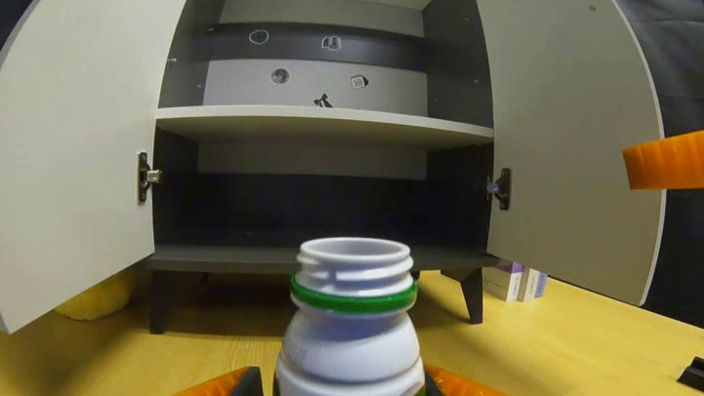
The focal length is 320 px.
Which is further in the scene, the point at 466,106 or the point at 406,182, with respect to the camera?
the point at 406,182

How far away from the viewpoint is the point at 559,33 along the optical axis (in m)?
0.267

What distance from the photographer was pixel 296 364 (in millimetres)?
89

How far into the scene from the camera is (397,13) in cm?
67.0

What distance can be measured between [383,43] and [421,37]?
109 millimetres

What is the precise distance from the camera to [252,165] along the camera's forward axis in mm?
616

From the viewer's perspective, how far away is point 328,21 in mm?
639

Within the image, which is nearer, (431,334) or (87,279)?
(87,279)

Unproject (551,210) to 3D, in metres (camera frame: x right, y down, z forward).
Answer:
(0.233, 0.011, 0.312)

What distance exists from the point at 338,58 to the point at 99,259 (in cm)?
63.8

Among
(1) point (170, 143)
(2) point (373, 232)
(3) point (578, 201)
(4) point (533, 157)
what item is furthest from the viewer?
(2) point (373, 232)

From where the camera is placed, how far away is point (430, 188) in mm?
647

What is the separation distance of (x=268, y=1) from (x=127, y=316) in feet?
2.677

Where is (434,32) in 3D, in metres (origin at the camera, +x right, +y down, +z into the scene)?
(0.197, -0.447, 0.627)

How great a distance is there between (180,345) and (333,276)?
37.0 cm

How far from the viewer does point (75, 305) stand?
308mm

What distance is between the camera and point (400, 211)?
0.676 metres

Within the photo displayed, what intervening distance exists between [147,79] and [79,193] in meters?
0.185

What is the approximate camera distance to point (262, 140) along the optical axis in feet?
1.871

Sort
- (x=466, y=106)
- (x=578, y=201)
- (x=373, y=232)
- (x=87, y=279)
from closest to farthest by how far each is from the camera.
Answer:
1. (x=87, y=279)
2. (x=578, y=201)
3. (x=466, y=106)
4. (x=373, y=232)

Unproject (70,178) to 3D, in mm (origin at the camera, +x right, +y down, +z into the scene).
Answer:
(-214, -25, 167)

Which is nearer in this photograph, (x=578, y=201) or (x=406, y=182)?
(x=578, y=201)

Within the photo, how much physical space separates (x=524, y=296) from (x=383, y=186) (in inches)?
15.33
